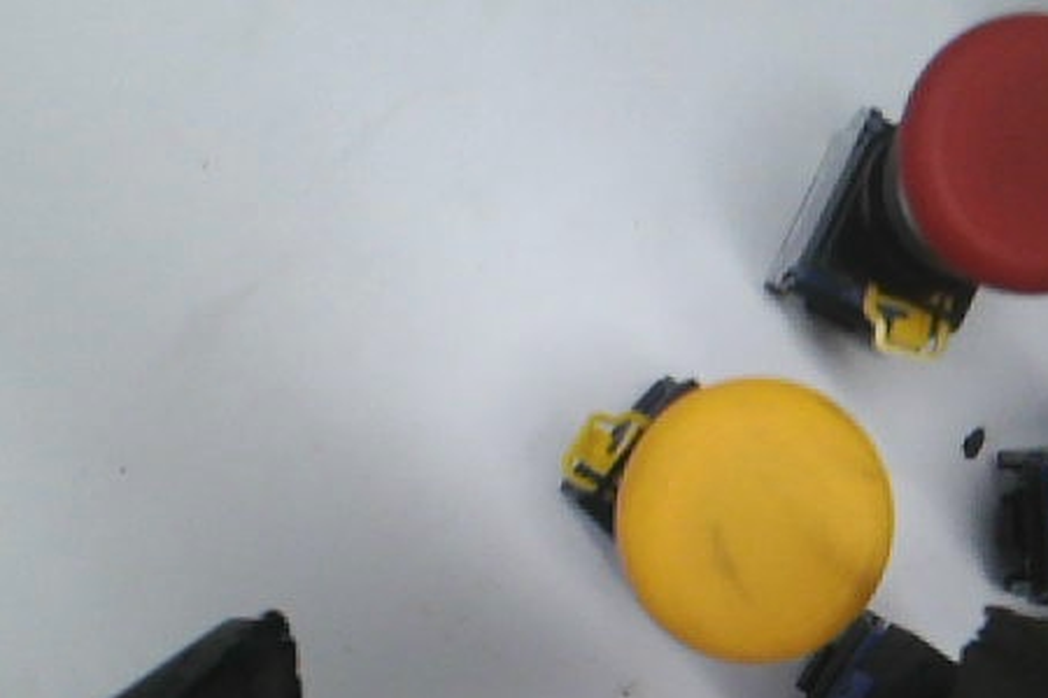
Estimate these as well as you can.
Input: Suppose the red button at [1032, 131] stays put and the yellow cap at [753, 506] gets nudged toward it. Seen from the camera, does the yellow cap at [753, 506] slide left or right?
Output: right
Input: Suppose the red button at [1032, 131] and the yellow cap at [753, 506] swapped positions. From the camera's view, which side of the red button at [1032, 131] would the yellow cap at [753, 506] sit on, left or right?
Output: right
